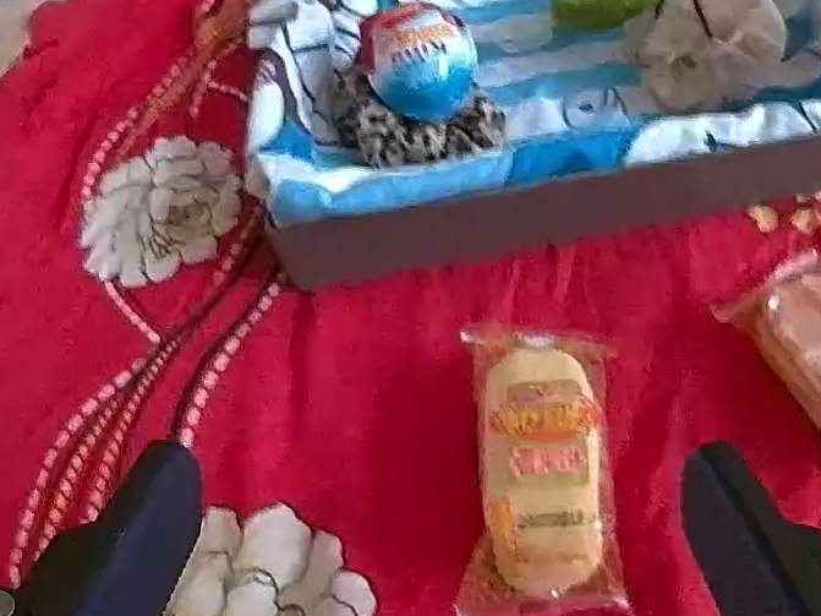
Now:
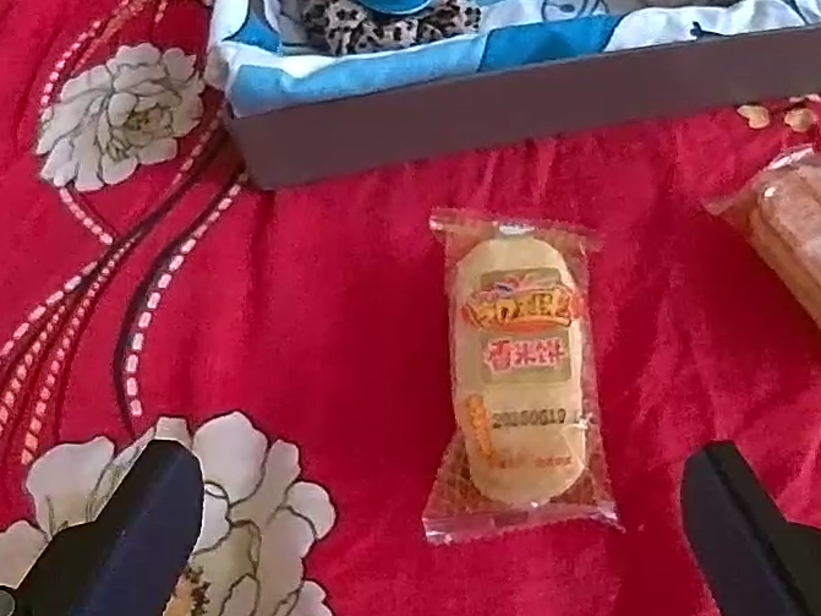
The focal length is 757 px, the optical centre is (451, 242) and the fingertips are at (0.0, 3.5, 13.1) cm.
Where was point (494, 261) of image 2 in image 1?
[520, 372]
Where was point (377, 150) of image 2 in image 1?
[409, 256]
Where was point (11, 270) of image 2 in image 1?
[61, 361]
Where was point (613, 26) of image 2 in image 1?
[631, 138]
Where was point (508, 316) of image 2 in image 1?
[532, 425]
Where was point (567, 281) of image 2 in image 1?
[586, 390]
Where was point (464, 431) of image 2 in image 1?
[492, 530]
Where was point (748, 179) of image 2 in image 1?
[756, 284]
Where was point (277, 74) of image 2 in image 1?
[315, 188]
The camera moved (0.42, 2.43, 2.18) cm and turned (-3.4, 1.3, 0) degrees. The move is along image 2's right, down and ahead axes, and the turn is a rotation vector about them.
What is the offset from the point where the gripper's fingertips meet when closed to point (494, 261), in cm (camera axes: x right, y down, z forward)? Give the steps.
In image 1: (520, 372)
Lens distortion: small
With the camera's turn undone = (520, 372) rotated by (3.4, -1.3, 0) degrees = (502, 326)
Disparity in y = 326 - 261 = 65 px
Pixels from centre = 326 - 242 = 84 px
Depth = (focal length * move down - pixels from centre * move ahead) / disparity = (757 * 2.43 - 84 * 2.18) / 65 = (1839.51 - 183.12) / 65 = 1656.39 / 65 = 25.5 cm
Right of the camera = (x - centre x) * depth / focal length = (494 - 451) * 25.5 / 757 = 1.4 cm
Down from the camera = (y - centre y) * depth / focal length = (261 - 242) * 25.5 / 757 = 0.6 cm
From the fingertips = (right, down, depth) - fingertips = (1.4, 0.6, 25.5) - (0.0, 3.5, 13.1) = (1.4, -2.9, 12.4) cm
Between the fingers? no
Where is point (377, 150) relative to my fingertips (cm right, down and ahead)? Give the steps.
In image 1: (409, 256)
Lens distortion: small
With the camera's turn undone = (409, 256) rotated by (3.4, -1.3, 0) degrees = (392, 211)
Disparity in y = 211 - 150 = 61 px
Pixels from centre = 211 - 242 = -31 px
Depth = (focal length * move down - pixels from centre * move ahead) / disparity = (757 * 2.43 - (-31) * 2.18) / 61 = (1839.51 - (-67.58)) / 61 = 1907.09 / 61 = 31.3 cm
Right of the camera = (x - centre x) * depth / focal length = (377 - 451) * 31.3 / 757 = -3.1 cm
Down from the camera = (y - centre y) * depth / focal length = (150 - 242) * 31.3 / 757 = -3.8 cm
From the fingertips = (right, down, depth) - fingertips = (-3.1, -3.8, 31.3) - (0.0, 3.5, 13.1) = (-3.1, -7.3, 18.2) cm
Between the fingers? no
